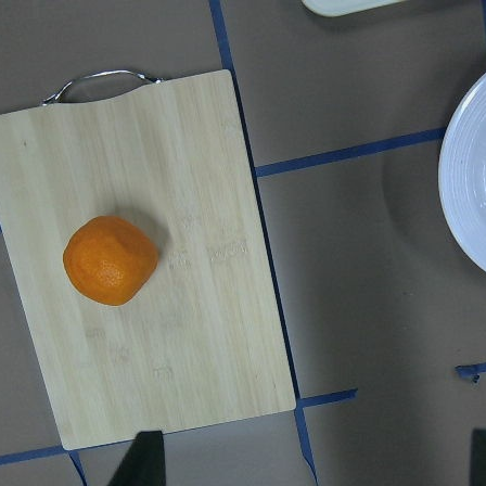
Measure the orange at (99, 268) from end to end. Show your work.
Actual span ~ 7.2 cm
Opposite edges: (80, 291), (135, 227)
Span in pixels = sqrt((135 - 80)**2 + (291 - 227)**2) = 84 px
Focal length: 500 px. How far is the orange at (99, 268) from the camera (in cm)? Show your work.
Distance = focal length * actual span / span in pixels = 500 * 7.2 / 84 = 42.9 cm
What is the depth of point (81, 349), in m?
0.50
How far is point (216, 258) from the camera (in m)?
0.48
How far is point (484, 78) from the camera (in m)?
0.43
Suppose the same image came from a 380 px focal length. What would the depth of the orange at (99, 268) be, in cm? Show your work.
Distance = focal length * actual span / span in pixels = 380 * 7.2 / 84 = 32.6 cm
